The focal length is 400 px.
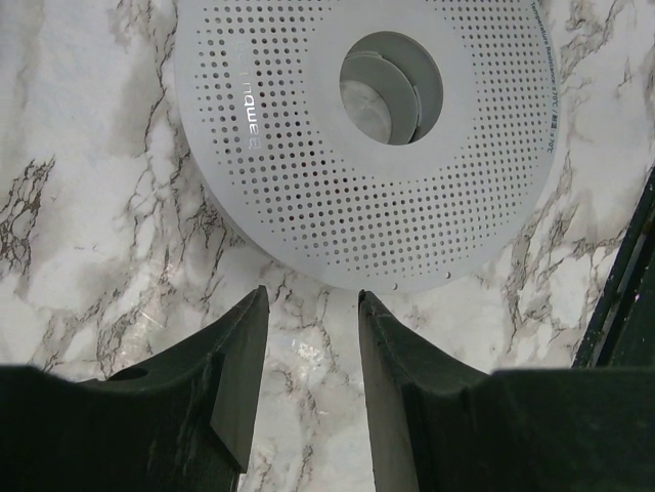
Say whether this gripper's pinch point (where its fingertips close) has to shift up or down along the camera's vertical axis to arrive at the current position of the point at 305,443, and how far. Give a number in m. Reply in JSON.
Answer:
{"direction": "down", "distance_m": 0.104}

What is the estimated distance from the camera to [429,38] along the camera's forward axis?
0.647 ft

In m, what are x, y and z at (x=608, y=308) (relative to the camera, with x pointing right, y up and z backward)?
(0.226, -0.046, -0.323)

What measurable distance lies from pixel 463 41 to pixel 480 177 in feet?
0.228

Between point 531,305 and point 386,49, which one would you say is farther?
point 531,305

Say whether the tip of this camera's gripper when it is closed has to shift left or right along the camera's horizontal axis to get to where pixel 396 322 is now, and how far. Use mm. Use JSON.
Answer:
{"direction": "right", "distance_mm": 25}

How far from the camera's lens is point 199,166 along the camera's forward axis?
16.9 cm

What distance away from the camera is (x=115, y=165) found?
22.0 centimetres

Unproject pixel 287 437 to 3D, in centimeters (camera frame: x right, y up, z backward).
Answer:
(-2.7, -11.7, -25.1)

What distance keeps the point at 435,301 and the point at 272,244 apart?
0.144 m

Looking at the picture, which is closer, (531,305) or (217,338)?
(217,338)

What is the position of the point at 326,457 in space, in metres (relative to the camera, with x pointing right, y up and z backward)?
(-0.002, -0.134, -0.258)

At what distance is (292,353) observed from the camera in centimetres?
25.0

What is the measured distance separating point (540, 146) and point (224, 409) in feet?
0.692

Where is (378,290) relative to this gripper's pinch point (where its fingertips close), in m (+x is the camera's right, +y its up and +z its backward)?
(0.029, 0.000, -0.044)

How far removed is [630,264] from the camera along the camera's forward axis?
12.90 inches

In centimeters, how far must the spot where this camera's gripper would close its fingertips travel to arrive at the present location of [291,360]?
11.4

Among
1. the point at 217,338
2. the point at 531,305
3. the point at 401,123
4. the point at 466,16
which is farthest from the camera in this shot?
the point at 531,305

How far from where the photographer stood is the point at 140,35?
0.727ft

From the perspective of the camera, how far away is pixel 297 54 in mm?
179

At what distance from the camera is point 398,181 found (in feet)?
0.638

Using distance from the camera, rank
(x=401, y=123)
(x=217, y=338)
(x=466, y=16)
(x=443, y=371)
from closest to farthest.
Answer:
(x=443, y=371)
(x=217, y=338)
(x=466, y=16)
(x=401, y=123)

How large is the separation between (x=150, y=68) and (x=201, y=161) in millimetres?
96

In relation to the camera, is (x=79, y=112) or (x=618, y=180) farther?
(x=618, y=180)

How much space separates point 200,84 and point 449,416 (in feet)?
0.545

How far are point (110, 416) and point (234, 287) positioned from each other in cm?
19.5

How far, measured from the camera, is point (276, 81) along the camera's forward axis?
0.177 meters
